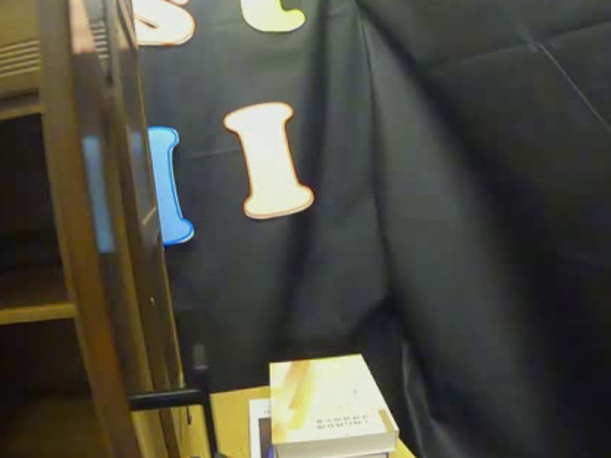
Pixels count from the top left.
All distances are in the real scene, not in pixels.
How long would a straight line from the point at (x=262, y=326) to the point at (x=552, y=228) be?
About 0.75 m.
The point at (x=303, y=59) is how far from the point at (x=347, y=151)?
About 0.31 m.
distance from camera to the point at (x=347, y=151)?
About 1.23 m.
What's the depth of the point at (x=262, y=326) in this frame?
About 1.18 m.
